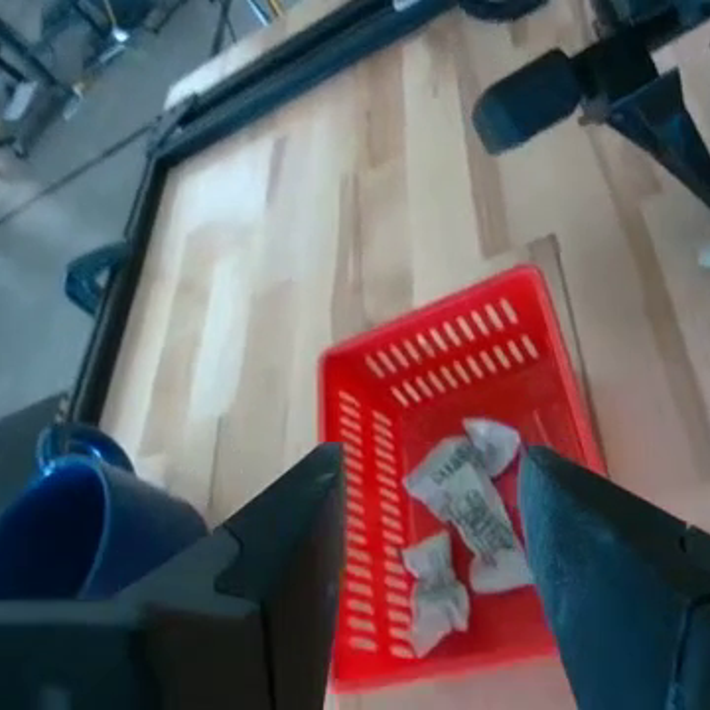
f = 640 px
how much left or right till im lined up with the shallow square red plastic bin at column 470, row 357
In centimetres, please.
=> Right by 3.4 centimetres
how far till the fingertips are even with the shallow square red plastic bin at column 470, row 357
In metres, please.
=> ~0.190 metres
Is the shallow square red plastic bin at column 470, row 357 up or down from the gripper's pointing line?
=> Down
